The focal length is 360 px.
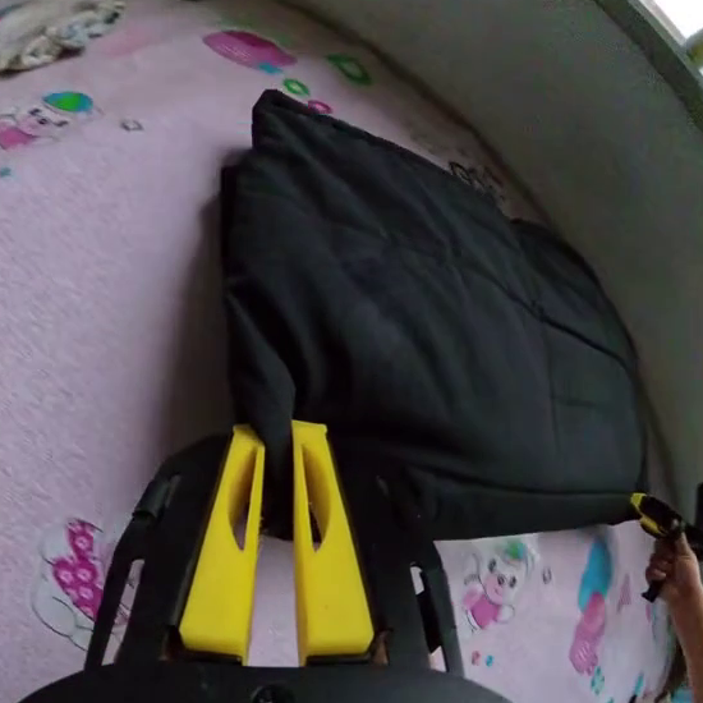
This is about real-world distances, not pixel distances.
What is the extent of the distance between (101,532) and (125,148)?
0.956 ft

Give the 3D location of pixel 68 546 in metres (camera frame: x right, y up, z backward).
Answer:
(-0.146, -0.098, -0.128)

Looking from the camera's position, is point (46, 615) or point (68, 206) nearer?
point (46, 615)

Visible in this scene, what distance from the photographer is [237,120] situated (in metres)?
0.310

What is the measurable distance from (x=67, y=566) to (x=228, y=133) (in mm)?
364

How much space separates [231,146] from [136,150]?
0.084 meters

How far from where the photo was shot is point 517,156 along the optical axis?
53.9cm

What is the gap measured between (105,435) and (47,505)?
0.176ft

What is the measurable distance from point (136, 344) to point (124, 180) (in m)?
0.141

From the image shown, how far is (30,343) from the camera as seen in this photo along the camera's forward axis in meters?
0.158

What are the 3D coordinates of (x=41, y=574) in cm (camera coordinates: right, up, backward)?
(-15.7, -11.1, -11.3)

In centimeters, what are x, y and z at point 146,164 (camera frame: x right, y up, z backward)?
(-15.1, 16.0, -24.3)

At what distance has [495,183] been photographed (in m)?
0.533

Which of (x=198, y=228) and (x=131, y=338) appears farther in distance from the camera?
(x=198, y=228)

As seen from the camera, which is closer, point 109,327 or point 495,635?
point 109,327

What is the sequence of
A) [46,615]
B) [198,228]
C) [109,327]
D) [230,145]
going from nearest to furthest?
[46,615], [109,327], [198,228], [230,145]

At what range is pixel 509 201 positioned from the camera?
53.5 cm

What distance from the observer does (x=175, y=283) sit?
0.714 ft

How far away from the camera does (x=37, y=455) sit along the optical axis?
14.1cm

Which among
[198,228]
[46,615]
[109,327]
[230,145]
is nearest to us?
[46,615]

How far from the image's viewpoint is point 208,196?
260mm

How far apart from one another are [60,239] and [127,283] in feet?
0.204

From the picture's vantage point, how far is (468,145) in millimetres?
538
